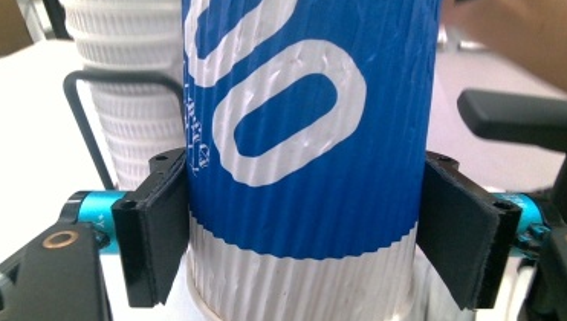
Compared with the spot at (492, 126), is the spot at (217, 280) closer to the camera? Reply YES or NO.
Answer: YES.
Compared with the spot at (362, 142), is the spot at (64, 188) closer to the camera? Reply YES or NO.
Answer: NO.
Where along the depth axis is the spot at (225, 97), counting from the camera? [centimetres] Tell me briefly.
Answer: 7.1 centimeters or so.
